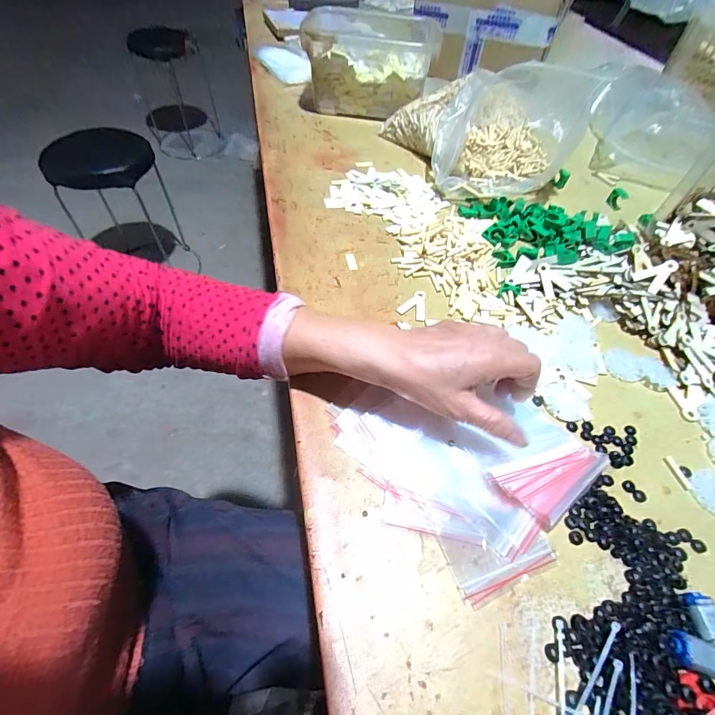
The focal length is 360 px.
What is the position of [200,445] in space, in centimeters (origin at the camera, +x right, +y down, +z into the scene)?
(-44.5, 25.0, 100.9)

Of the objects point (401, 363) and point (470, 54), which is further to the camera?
point (470, 54)

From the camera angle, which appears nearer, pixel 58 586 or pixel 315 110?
pixel 58 586

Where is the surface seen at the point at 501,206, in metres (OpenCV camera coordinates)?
(0.210, -0.220, 0.518)

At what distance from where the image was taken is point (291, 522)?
373 mm

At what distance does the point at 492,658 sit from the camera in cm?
23.1

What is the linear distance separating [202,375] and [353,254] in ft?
2.87

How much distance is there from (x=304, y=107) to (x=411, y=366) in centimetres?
64.7

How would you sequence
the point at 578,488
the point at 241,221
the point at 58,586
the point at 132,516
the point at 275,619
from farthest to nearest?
the point at 241,221 → the point at 132,516 → the point at 275,619 → the point at 578,488 → the point at 58,586

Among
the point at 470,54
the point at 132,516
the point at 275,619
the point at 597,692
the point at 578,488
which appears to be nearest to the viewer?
the point at 597,692

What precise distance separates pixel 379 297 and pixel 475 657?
12.92 inches

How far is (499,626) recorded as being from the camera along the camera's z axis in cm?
24.2

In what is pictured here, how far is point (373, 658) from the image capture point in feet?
0.74

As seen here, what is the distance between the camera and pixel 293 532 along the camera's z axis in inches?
14.07

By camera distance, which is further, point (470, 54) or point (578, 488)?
point (470, 54)

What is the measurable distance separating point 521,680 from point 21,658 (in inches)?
11.01

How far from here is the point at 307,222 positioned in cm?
48.8

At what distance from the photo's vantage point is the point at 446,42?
30.20 inches

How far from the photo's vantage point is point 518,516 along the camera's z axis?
283mm

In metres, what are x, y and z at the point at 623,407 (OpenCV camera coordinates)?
(0.263, 0.049, 0.351)

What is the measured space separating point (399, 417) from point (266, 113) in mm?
623

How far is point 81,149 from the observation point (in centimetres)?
95.0

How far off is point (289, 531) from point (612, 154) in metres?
0.81
